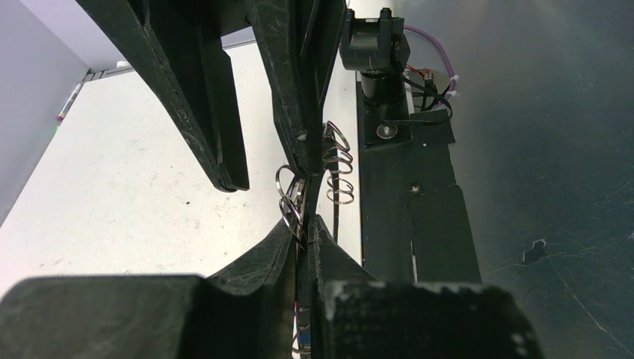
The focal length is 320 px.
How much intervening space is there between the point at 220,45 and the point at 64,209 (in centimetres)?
64.6

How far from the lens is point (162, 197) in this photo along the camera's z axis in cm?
55.1

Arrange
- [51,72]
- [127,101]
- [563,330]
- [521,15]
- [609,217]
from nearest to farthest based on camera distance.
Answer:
[563,330] < [609,217] < [521,15] < [127,101] < [51,72]

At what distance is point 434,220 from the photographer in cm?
40.2

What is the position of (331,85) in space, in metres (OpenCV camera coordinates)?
(0.029, -0.174, 0.577)

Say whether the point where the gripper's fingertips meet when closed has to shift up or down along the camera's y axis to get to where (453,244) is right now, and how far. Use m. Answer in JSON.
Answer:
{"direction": "down", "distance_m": 0.055}

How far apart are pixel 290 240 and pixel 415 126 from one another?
41.9cm

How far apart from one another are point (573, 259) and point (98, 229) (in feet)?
2.245

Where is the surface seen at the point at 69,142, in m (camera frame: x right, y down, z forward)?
(-0.546, -0.091, 0.712)

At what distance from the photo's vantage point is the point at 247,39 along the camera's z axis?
28.65 inches

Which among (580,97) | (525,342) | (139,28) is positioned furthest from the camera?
(580,97)

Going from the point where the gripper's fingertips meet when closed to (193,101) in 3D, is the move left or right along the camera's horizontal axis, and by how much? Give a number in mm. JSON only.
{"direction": "left", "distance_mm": 37}

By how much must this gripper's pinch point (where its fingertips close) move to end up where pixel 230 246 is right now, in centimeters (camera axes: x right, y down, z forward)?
(-11.6, 7.4, 31.6)

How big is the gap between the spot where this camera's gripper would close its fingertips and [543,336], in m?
0.316

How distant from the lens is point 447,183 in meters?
0.423

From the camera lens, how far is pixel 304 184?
132 mm

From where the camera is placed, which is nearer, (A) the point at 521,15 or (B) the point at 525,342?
(B) the point at 525,342

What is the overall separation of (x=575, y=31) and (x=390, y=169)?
37.2 cm

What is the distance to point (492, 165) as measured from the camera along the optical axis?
1.384 feet

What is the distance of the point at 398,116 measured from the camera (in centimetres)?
49.6

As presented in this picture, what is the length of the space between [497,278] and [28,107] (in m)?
0.980

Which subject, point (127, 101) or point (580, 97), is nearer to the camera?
point (580, 97)

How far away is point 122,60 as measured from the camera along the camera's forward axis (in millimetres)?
858

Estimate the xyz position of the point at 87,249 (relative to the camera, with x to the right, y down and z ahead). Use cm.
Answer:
(-38.3, 11.1, 53.7)

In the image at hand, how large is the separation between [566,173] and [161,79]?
1.506ft

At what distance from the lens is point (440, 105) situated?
1.619 feet

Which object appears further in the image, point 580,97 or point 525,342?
point 580,97
